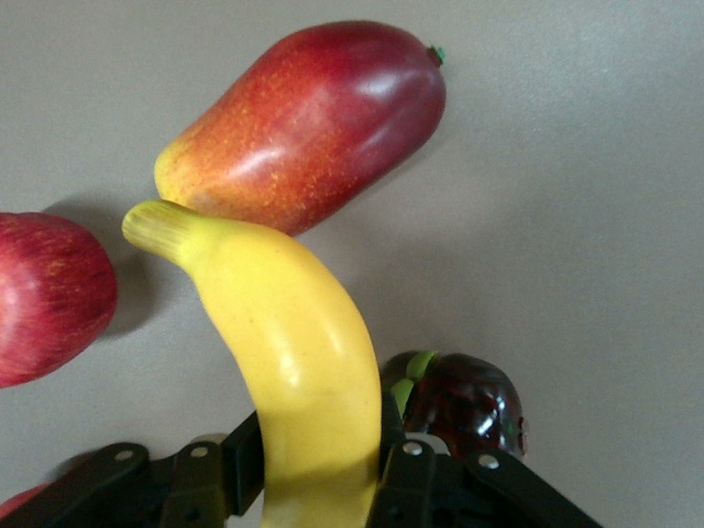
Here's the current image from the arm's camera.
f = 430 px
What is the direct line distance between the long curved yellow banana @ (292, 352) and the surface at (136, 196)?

~13.6 centimeters.

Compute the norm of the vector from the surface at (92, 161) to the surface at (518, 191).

~20.6 centimeters.

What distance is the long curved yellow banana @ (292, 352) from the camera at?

~11.9 centimeters.

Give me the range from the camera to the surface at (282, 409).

~12.1 centimeters.

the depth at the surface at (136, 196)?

~20.5 centimeters.

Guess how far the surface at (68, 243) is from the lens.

~16.8 centimeters.

